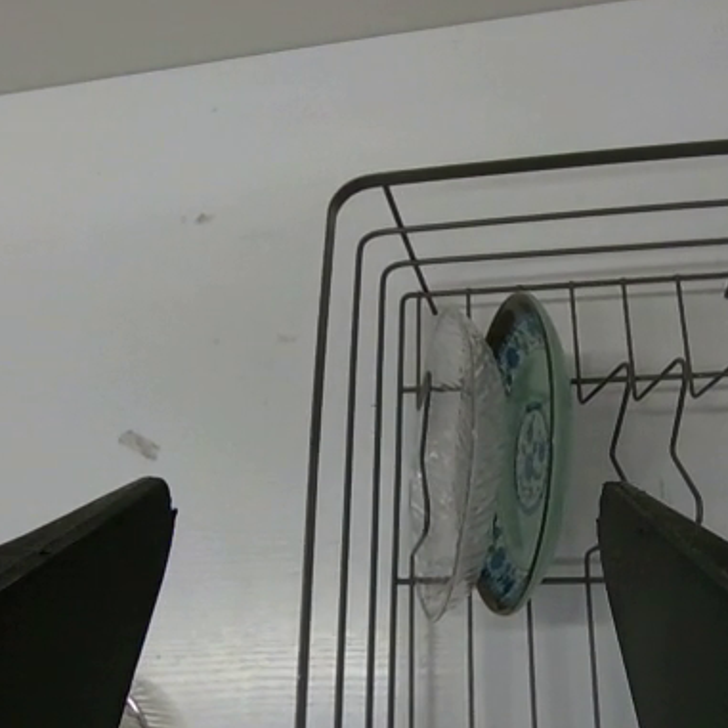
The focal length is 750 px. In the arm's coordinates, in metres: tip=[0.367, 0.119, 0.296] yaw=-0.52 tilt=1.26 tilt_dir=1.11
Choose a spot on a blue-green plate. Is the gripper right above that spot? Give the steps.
Blue-green plate: at (522, 339)
Going straight down, the gripper lands at: (497, 616)
Gap right in the picture ~ 0.022 m
Gap up in the picture ~ 0.115 m
Picture right, in the arm's axes = (cos(yaw), sin(yaw)) = (cos(-0.52), sin(-0.52)) = (0.868, -0.497)
Picture up, in the arm's axes = (-sin(yaw), cos(yaw)) = (0.497, 0.868)
Move = gap right * picture right + gap up * picture up = 0.022 * (0.868, -0.497) + 0.115 * (0.497, 0.868) = (0.076, 0.089) m
New position = tip + move = (0.367, 0.119) + (0.076, 0.089) = (0.443, 0.208) m
Length of the move = sqrt(0.076**2 + 0.089**2) = 0.117 m
Lined up (within 0.02 m)? 0.117 >= 0.02, so no
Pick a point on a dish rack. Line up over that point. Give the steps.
Dish rack: at (709, 274)
Going straight down, the gripper lands at: (497, 616)
Gap right in the picture ~ 0.129 m
Gap up in the picture ~ 0.197 m
Picture right, in the arm's axes = (cos(yaw), sin(yaw)) = (cos(-0.52), sin(-0.52)) = (0.868, -0.497)
Picture up, in the arm's axes = (-sin(yaw), cos(yaw)) = (0.497, 0.868)
Move = gap right * picture right + gap up * picture up = 0.129 * (0.868, -0.497) + 0.197 * (0.497, 0.868) = (0.210, 0.107) m
New position = tip + move = (0.367, 0.119) + (0.210, 0.107) = (0.577, 0.226) m
Length of the move = sqrt(0.210**2 + 0.107**2) = 0.236 m
Lined up to begin with (within 0.02 m)? 0.236 >= 0.02, so no
